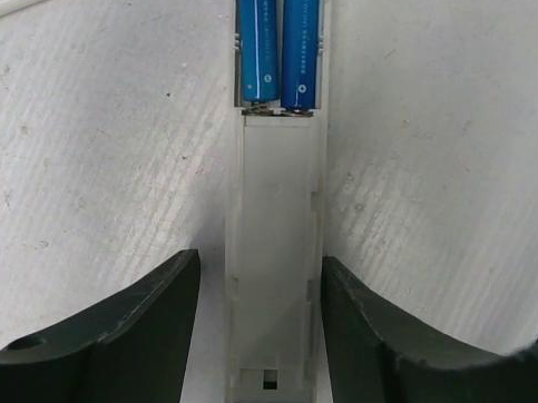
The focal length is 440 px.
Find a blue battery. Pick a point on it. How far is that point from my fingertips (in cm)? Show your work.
Where the fingertips would meet: at (257, 264), depth ≈ 14.9 cm
Blue battery: at (258, 78), depth ≈ 12.2 cm
Ahead = object depth - fingertip depth = 12.2 - 14.9 = -2.7 cm
Right of the fingertips ≈ 0.1 cm
Down from the fingertips ≈ -5.5 cm
Total distance = sqrt(ahead^2 + right^2 + down^2) = sqrt((-2.7)^2 + 0.1^2 + (-5.5)^2) = 6.1 cm
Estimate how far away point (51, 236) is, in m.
0.151
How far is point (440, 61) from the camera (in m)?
0.143
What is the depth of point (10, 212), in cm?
15.0
